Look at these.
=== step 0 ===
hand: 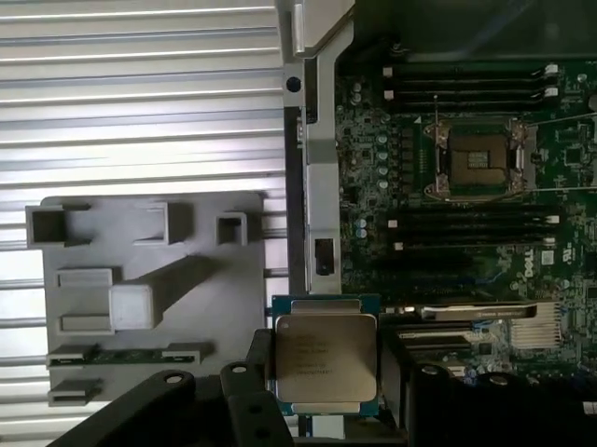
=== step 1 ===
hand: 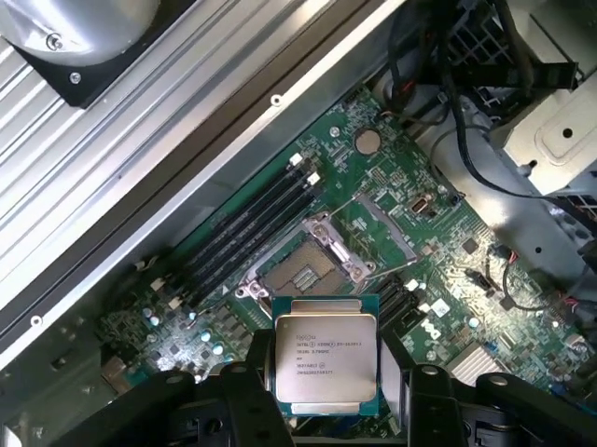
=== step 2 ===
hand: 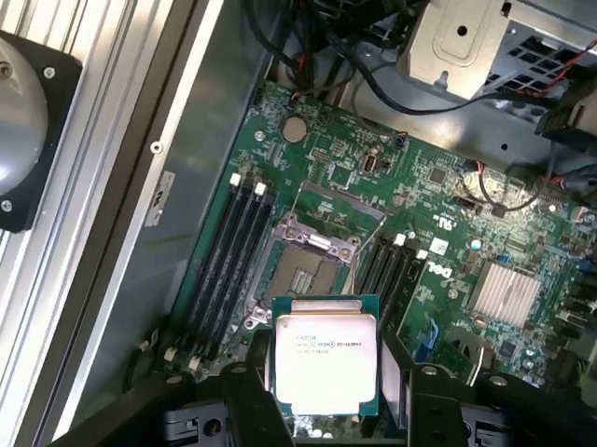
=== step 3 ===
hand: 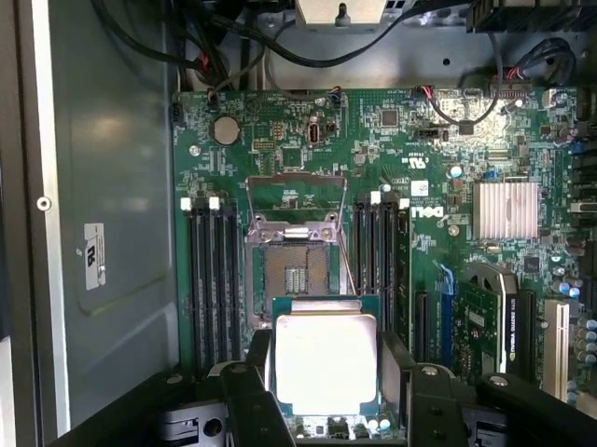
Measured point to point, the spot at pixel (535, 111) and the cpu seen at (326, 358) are 262 mm apart.
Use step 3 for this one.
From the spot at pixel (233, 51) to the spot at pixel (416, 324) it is 259 mm.
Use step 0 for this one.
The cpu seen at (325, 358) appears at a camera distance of 138 mm.
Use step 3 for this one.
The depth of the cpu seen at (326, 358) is 135 mm.
